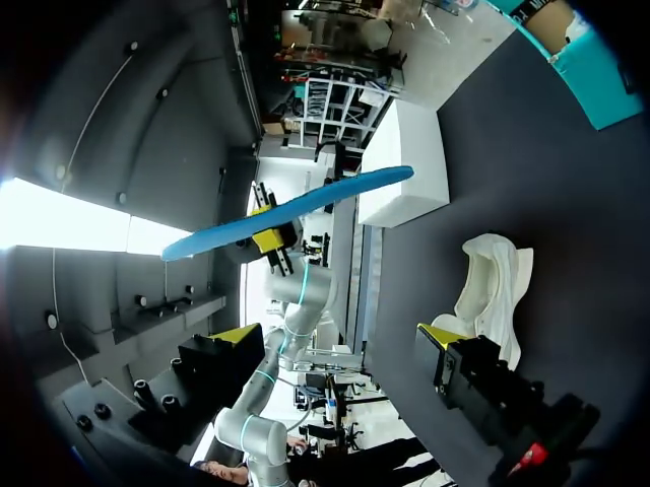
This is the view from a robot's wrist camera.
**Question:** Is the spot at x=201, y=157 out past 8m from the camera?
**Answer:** No.

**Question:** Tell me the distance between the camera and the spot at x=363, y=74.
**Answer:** Approximately 2.40m.

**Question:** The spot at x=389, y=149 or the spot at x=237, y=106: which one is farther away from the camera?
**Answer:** The spot at x=237, y=106.

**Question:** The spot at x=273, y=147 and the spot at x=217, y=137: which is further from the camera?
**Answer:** The spot at x=273, y=147.

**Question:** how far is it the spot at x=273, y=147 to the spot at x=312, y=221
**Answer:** Approximately 2.25m.

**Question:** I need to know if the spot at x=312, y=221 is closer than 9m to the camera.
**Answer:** Yes.

